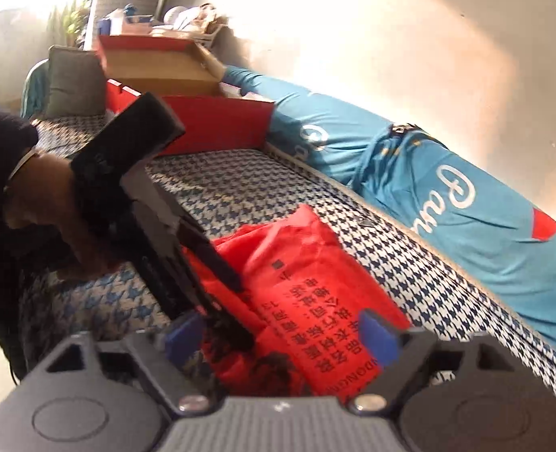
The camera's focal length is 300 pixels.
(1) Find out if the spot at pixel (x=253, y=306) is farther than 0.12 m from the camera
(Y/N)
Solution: Y.
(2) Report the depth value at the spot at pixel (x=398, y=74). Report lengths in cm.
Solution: The camera is 53 cm from the spot at pixel (x=398, y=74).
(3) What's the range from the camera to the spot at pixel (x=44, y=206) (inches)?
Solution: Depth: 6 in.
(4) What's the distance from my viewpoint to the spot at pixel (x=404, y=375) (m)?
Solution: Roughly 0.06 m.
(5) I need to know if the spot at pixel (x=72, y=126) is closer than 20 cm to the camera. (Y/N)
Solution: N.
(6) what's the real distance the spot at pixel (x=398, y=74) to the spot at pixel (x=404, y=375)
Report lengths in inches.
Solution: Somewhere around 25 in.
